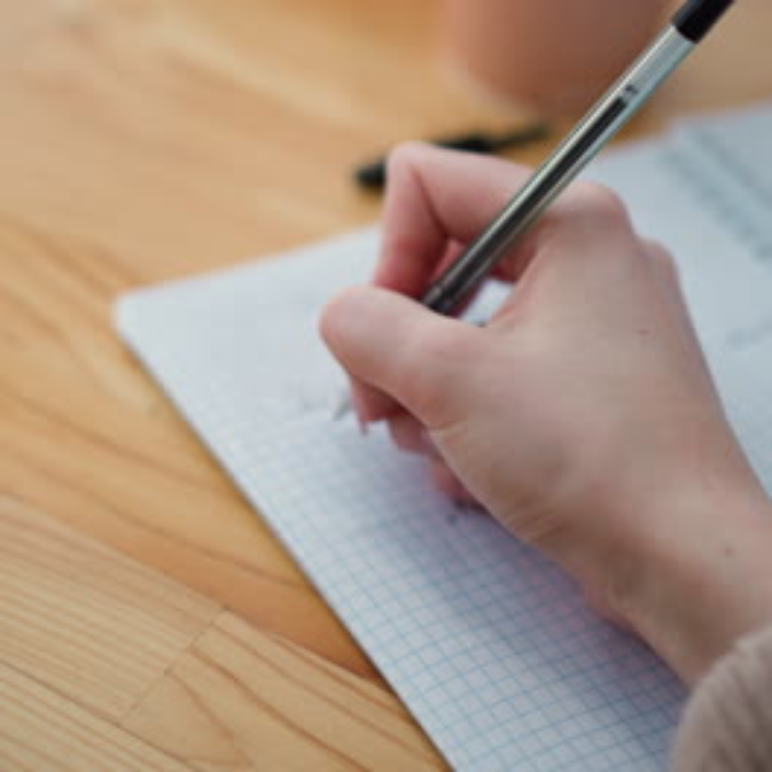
**Checking: how far is the pen barrel near [559, 171] from my camera right now? Answer in millimetres.**
The pen barrel near [559, 171] appears at a camera distance of 344 mm.

**Checking: how far is the point at [238, 586] from my camera right now? Answer in millimetres.**
The point at [238, 586] appears at a camera distance of 357 mm.

**Checking: how far is the point at [33, 565] from my camera right now? Answer in millimetres.**
The point at [33, 565] appears at a camera distance of 354 mm.

**Checking: how far is the point at [197, 244] from my camera right now? Answer in millimetres.**
The point at [197, 244] appears at a camera distance of 435 mm.

**Checking: how far is the point at [598, 431] from my camera right now? Answer in millimetres.**
The point at [598, 431] appears at a camera distance of 323 mm.

**Measure the straight-line distance from the point at [197, 244] to the pen barrel near [559, 171]. Answer in millimetres.**
Measured in 3D, the distance from the point at [197, 244] to the pen barrel near [559, 171] is 128 mm.

**I'm wondering how far the point at [598, 431] is from the point at [238, 586]. Answer in millimetres.**
The point at [238, 586] and the point at [598, 431] sit about 94 mm from each other.

